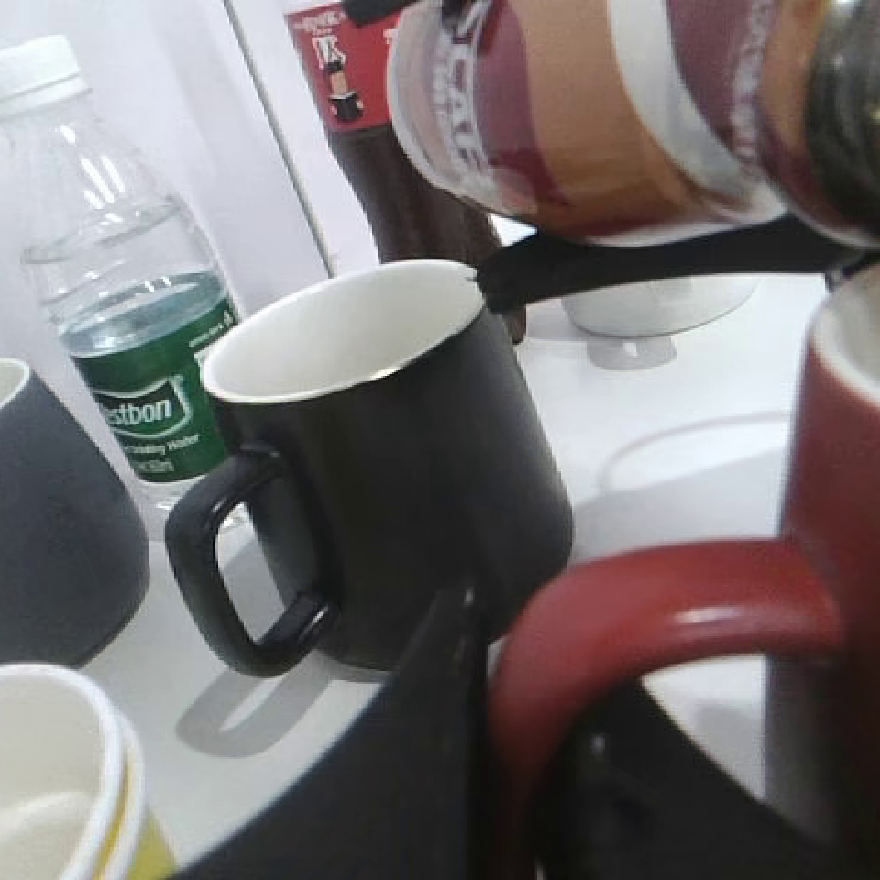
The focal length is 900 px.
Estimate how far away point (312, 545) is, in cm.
22.3
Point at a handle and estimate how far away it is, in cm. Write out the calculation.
Position in the image: (620, 618)
Edges: (500, 758), (791, 544)
Span in the image = sqrt((791 - 500)**2 + (758 - 544)**2) = 361 px
Actual span ~ 3.3 cm
Distance = focal length * actual span / span in the image = 900 * 3.3 / 361 = 8.2 cm
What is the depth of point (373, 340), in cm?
26.7
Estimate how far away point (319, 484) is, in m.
0.214
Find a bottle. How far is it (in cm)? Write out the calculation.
Position in the image: (118, 261)
Edges: (41, 300), (191, 220)
Span in the image = sqrt((191 - 41)**2 + (300 - 220)**2) = 170 px
Actual span ~ 5.3 cm
Distance = focal length * actual span / span in the image = 900 * 5.3 / 170 = 28.1 cm
